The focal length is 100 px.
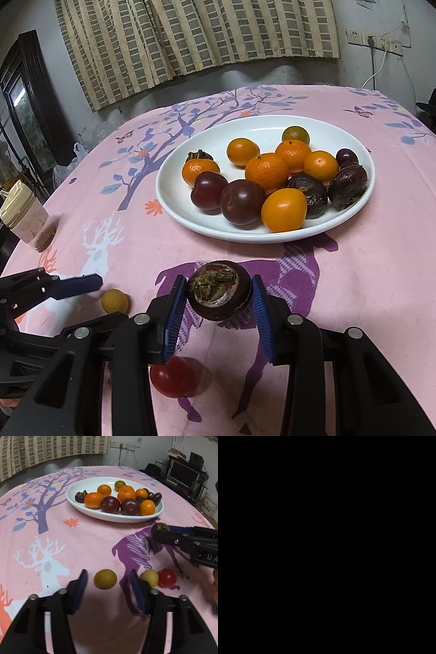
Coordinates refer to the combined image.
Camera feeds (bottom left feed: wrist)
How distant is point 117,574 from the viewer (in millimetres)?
142

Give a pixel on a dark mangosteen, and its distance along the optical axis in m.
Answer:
(160, 527), 0.140 m

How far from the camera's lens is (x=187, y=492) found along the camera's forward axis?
73.1 cm

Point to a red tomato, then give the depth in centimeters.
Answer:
[167, 580], 11.6 centimeters

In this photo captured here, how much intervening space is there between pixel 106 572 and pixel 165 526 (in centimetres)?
11.1

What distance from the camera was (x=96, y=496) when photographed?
7.66 inches

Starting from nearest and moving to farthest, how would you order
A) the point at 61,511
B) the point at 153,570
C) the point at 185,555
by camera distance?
1. the point at 153,570
2. the point at 185,555
3. the point at 61,511

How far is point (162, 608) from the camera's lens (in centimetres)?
5.5

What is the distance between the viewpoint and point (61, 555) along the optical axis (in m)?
0.148

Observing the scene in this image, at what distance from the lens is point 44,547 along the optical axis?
153mm

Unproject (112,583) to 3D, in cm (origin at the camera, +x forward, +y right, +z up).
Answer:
(11.9, 0.5, -4.7)

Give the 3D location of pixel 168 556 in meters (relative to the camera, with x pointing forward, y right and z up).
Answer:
(0.168, 0.111, -0.021)

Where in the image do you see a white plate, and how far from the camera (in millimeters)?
(115, 518), 168 millimeters

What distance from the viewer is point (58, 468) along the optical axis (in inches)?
27.50

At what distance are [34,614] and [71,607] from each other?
0.029 meters

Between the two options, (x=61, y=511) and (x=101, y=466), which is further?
(x=101, y=466)

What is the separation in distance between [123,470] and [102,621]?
2.343 feet

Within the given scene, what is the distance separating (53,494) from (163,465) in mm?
1488

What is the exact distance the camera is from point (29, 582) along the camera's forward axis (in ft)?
0.369

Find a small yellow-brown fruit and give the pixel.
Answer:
[105,579]

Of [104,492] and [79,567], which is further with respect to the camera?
[104,492]
